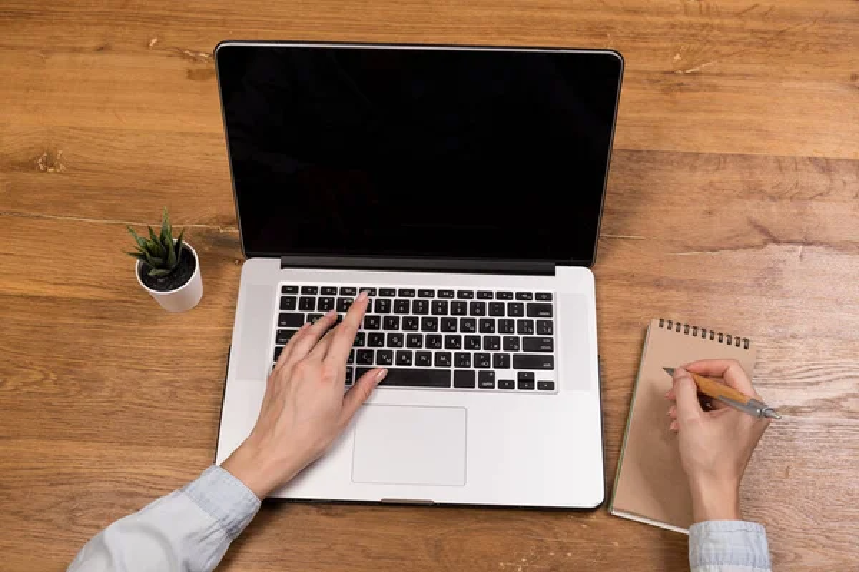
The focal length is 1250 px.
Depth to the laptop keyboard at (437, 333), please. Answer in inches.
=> 47.9 inches
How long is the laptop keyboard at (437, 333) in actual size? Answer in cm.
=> 26.9 centimetres
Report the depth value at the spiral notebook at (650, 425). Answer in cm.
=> 119.8 centimetres
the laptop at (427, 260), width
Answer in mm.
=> 356 millimetres
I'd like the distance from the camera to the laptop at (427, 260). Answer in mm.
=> 1247 millimetres
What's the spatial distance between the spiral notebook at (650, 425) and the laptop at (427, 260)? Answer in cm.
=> 27.1 centimetres
